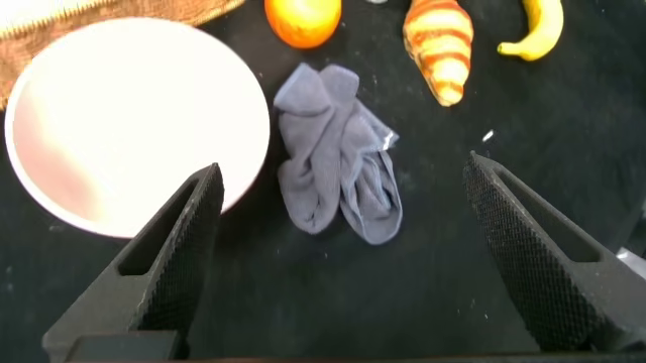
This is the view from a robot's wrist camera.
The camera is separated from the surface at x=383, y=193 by 27.6 cm.
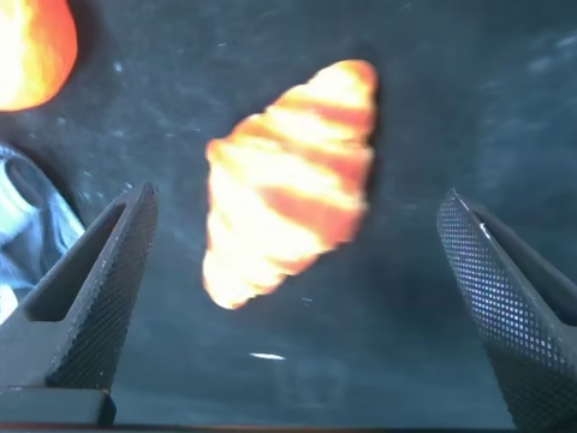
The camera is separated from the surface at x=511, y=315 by 8.9 cm.
